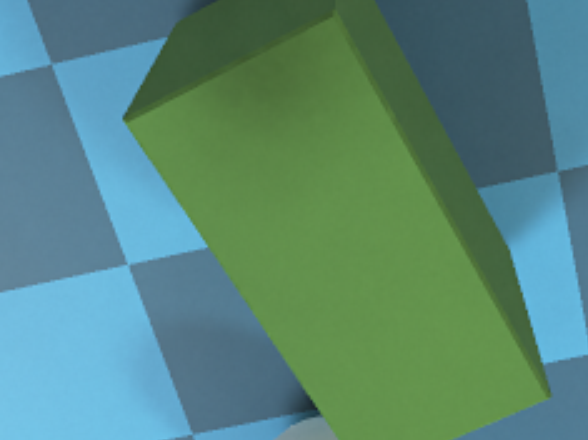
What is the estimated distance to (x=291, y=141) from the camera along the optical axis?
0.173 m

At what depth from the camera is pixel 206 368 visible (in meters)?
0.269

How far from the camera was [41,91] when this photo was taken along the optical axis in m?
0.235

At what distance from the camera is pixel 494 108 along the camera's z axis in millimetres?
230

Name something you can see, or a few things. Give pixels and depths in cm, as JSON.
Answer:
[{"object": "block", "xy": [341, 211], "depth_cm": 17.8}]

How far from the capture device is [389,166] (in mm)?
174

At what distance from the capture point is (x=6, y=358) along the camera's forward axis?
0.886ft

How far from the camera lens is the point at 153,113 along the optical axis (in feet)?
0.563
